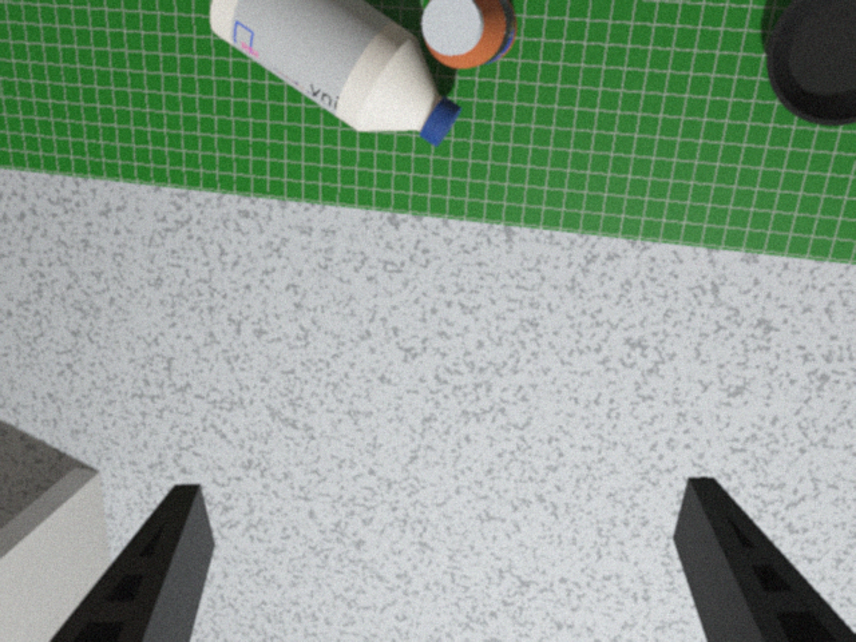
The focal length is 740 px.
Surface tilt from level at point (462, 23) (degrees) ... 0
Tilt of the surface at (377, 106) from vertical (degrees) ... 52
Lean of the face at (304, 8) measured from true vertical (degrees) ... 63
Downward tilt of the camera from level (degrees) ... 66
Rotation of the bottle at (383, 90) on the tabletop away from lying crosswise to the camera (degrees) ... 32
